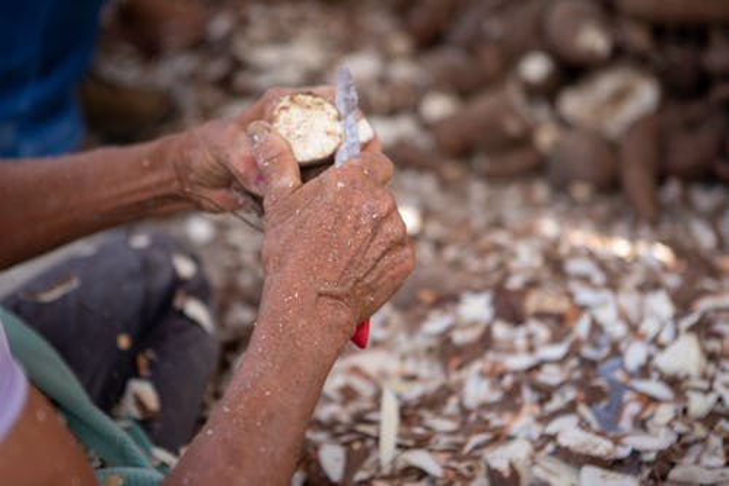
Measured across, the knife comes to 16 mm.
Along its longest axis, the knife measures 190 mm.
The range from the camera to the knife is 838 mm.
